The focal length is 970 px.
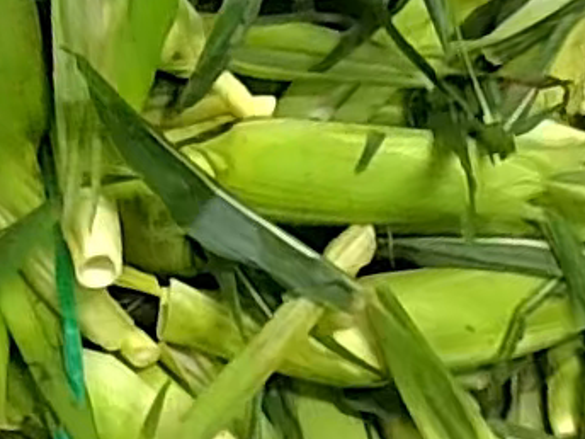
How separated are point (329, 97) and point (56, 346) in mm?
234

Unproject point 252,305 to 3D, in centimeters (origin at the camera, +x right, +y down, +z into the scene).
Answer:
(-2.3, 4.7, 53.4)

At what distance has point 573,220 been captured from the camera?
60.6cm

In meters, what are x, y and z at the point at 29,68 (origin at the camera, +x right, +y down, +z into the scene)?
(-0.128, -0.073, 0.456)

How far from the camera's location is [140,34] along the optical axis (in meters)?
0.463

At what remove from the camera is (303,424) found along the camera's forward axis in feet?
1.908

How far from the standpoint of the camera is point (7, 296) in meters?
0.494

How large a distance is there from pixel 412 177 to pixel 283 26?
0.121m

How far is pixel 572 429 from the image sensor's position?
60.2 centimetres

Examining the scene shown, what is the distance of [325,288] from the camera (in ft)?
1.736

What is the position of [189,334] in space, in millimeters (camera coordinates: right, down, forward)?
(-59, 65, 548)

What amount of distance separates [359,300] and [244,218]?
7.8 centimetres

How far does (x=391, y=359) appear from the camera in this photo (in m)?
0.543

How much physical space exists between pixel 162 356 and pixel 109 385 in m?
0.035

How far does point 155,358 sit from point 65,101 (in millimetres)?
172

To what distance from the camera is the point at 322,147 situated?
1.816 feet

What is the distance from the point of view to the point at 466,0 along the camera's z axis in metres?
0.584
